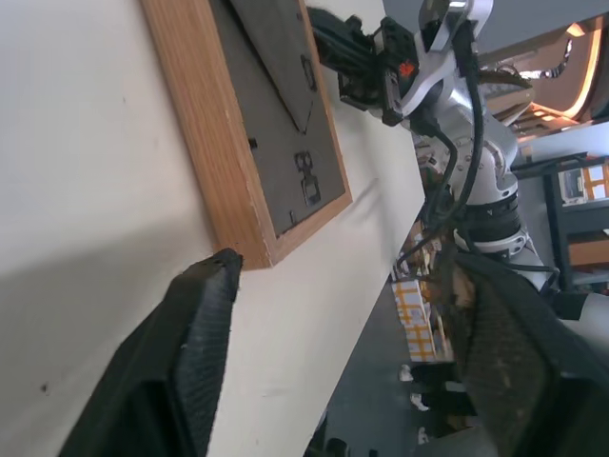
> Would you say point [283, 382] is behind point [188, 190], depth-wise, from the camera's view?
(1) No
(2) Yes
(2) Yes
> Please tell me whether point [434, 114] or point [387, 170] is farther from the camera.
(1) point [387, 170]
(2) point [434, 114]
(1) point [387, 170]
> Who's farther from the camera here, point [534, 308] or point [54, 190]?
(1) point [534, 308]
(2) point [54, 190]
(2) point [54, 190]
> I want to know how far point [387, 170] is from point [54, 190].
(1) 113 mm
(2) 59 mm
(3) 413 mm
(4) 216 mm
(3) 413 mm
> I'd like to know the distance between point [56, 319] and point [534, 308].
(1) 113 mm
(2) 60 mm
(1) 113 mm
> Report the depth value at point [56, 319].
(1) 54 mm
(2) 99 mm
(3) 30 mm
(2) 99 mm
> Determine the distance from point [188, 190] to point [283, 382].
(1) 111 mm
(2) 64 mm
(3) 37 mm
(1) 111 mm
